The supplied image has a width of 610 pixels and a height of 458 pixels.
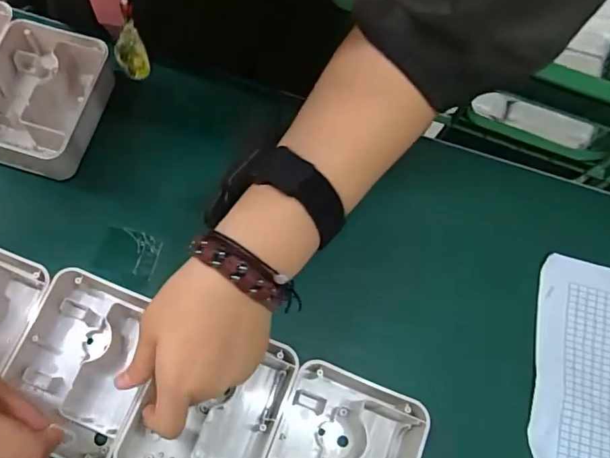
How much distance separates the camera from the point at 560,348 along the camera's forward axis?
42.1 cm

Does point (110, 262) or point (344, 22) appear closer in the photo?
point (110, 262)

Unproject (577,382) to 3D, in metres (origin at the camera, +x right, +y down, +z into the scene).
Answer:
(0.212, 0.125, 0.409)

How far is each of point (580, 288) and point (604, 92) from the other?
0.533 feet

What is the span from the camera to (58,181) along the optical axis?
0.402 metres

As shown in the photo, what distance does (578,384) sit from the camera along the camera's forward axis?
408 mm

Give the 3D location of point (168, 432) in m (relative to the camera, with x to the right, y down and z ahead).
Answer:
(-0.081, 0.120, 0.260)

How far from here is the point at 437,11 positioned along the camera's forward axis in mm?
263

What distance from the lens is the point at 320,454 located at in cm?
34.6

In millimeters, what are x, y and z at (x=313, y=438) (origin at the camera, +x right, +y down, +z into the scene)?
(5, 161, 353)

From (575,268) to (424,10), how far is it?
0.925 feet

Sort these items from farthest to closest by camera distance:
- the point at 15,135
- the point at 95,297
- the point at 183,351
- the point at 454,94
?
the point at 15,135, the point at 95,297, the point at 454,94, the point at 183,351

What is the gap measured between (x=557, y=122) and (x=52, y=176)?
775 mm

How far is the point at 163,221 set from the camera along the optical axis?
40.9 cm

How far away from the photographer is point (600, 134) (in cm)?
83.1

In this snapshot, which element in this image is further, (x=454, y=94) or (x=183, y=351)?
(x=454, y=94)

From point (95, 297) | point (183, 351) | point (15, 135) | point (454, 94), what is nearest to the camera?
point (183, 351)

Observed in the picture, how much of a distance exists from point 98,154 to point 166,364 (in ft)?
0.824

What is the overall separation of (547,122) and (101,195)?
74.0cm

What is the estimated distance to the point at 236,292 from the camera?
0.869ft

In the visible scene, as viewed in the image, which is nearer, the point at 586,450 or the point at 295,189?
the point at 295,189

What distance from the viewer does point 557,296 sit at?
0.438 m

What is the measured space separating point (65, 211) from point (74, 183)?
28 millimetres
